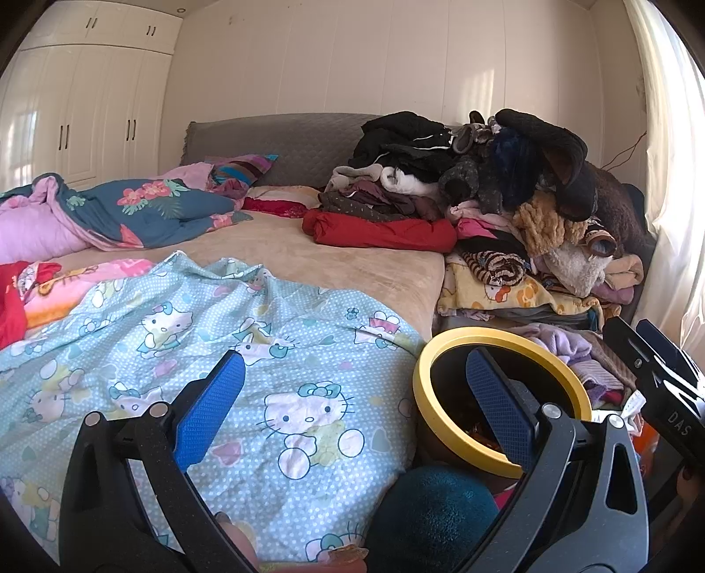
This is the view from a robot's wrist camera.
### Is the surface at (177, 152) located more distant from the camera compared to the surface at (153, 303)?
Yes

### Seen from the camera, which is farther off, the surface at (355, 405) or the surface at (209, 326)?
The surface at (209, 326)

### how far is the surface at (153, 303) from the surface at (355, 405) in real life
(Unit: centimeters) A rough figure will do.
36 centimeters

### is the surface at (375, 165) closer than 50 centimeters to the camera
No

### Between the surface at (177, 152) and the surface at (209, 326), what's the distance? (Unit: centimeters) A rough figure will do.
269 centimeters

